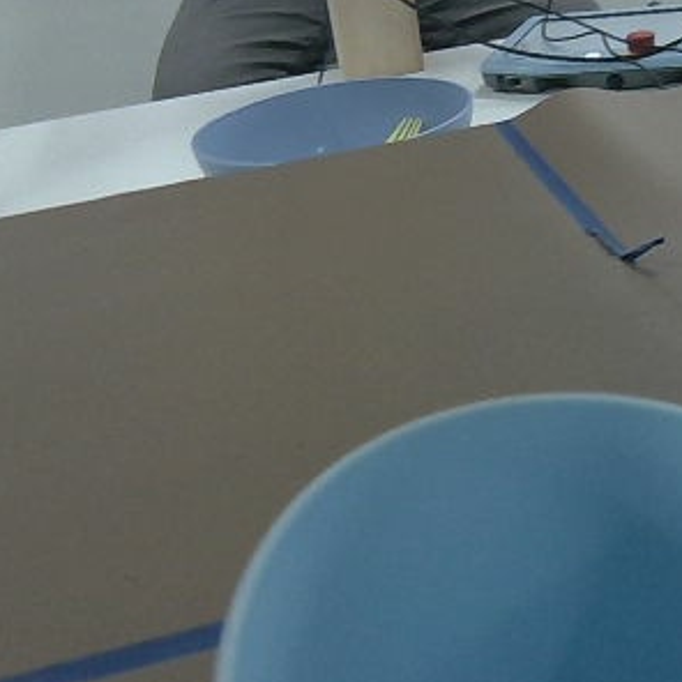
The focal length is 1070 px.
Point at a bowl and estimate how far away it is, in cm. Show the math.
Location: (326, 118)
Edges: (191, 145), (469, 90)
Apparent size = √((469 - 191)² + (145 - 90)²) = 283 px
Real size ≈ 19.8 cm
Distance from the camera = focal length × real size / apparent size = 1070 × 19.8 / 283 = 74.9 cm
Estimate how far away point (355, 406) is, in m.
0.382
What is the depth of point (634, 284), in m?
0.440
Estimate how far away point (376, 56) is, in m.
1.211
